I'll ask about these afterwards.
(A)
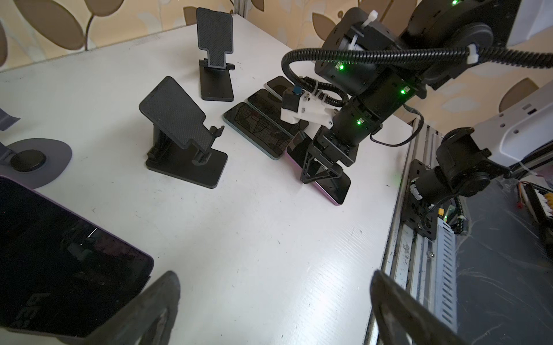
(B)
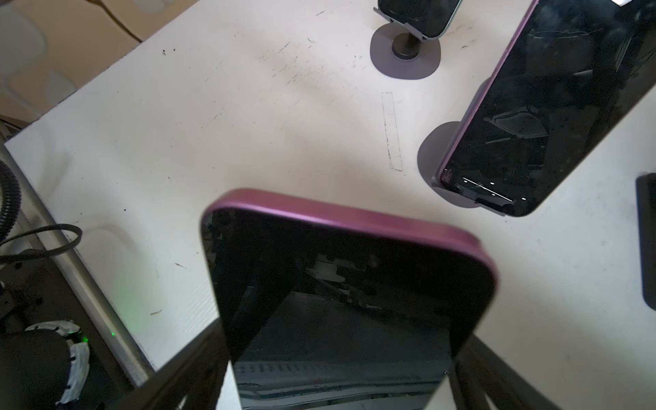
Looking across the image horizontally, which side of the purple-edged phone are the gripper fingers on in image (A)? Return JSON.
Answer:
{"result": "right"}
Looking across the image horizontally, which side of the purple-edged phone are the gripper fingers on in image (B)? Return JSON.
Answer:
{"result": "left"}
